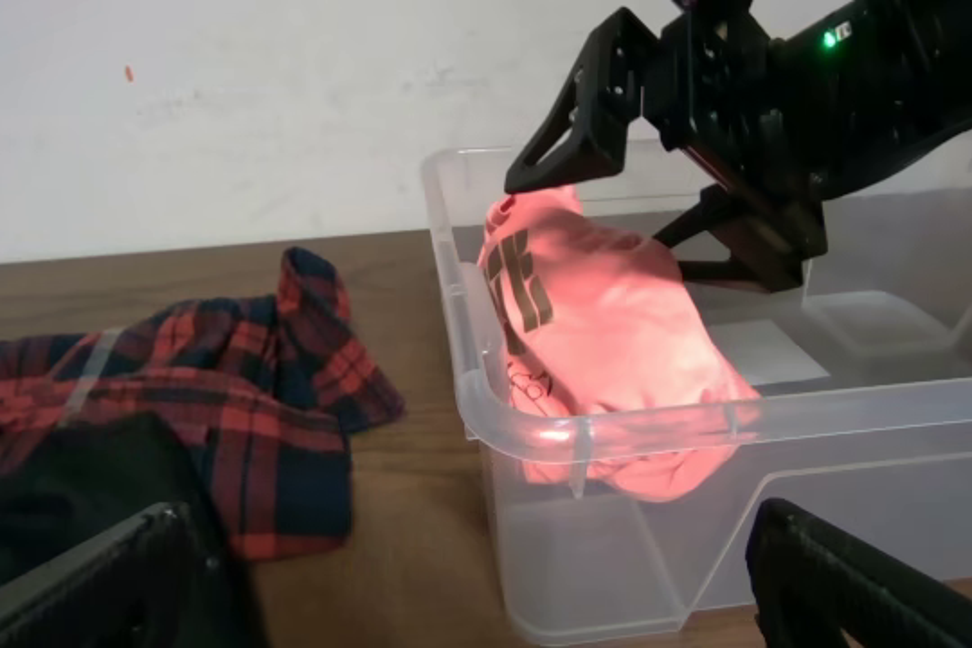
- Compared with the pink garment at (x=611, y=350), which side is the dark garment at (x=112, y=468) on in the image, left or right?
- Left.
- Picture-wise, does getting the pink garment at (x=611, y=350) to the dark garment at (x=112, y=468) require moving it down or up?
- Down.
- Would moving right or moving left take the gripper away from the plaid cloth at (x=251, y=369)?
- Right.
